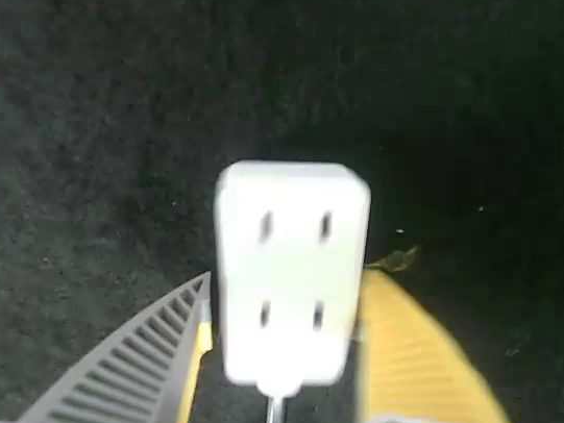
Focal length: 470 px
required jaw opening for the white plug at pixel 290,220	1.2 inches.
real length of the white plug at pixel 290,220	2.2 inches.
viewer distance to the white plug at pixel 290,220	3.9 inches.
